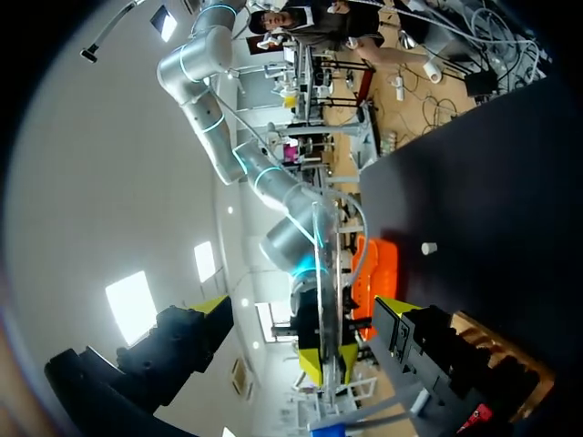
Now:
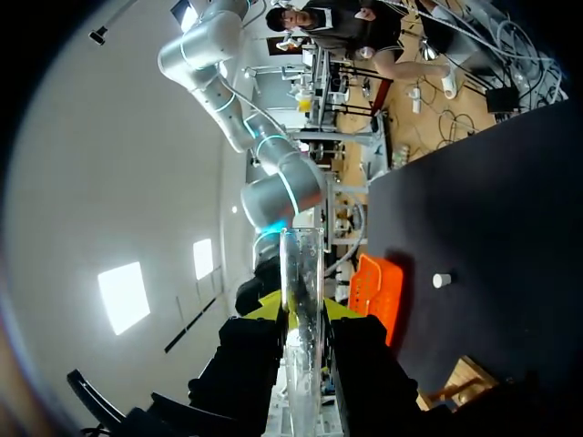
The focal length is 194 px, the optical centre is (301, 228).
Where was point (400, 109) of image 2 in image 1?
[384, 98]
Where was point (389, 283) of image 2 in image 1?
[385, 258]
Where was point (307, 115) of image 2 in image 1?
[293, 110]
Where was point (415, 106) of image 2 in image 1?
[399, 95]
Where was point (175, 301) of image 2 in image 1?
[182, 306]
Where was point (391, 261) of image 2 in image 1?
[385, 239]
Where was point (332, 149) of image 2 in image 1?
[321, 142]
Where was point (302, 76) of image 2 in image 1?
[285, 72]
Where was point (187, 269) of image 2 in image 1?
[190, 273]
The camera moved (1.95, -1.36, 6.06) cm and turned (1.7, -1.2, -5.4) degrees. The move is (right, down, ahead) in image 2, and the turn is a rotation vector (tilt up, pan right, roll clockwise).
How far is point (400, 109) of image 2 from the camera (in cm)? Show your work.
Same point in image 1: (384, 98)
Lens distortion: too large to triangulate
Estimated depth ≈ 149.3 cm
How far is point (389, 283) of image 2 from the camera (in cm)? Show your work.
Same point in image 1: (385, 258)
Lens distortion: too large to triangulate
Estimated depth ≈ 38.1 cm
